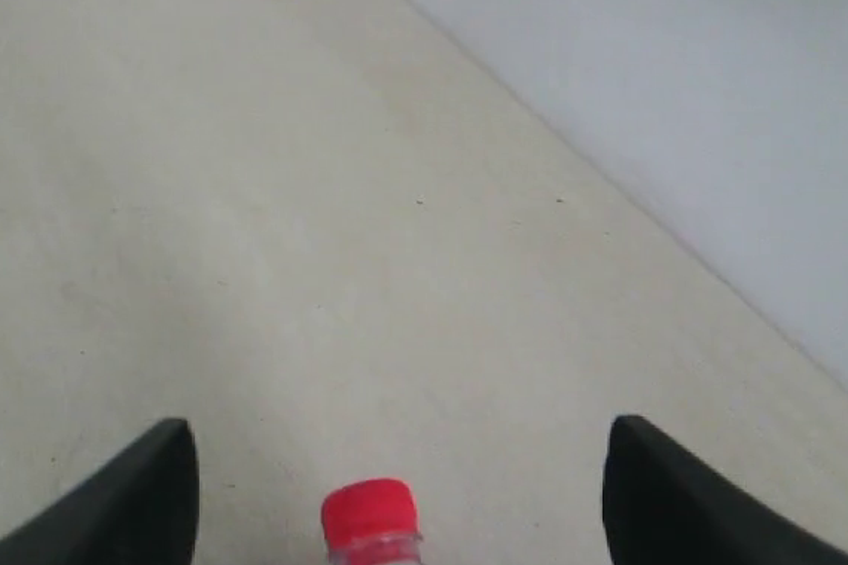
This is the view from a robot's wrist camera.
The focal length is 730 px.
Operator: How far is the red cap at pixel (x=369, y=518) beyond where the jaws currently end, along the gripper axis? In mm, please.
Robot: Estimated 98 mm.
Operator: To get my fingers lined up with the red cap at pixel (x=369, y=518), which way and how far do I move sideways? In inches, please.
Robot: Around 0.5 in left.
